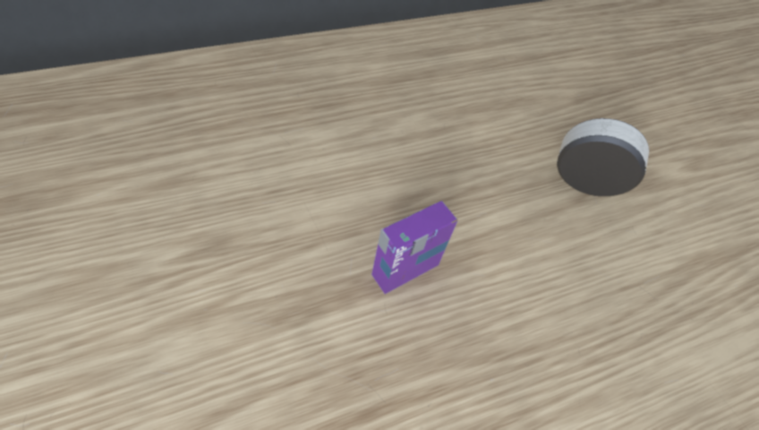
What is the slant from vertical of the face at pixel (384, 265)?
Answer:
Around 0 deg.
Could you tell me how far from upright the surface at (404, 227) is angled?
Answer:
Around 90 deg.
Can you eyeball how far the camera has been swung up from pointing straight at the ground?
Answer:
Around 35 deg.
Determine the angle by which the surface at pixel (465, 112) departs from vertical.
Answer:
Around 90 deg.
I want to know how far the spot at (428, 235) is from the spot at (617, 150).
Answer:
Around 225 mm.
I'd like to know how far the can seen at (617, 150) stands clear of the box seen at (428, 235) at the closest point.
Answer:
Around 171 mm.
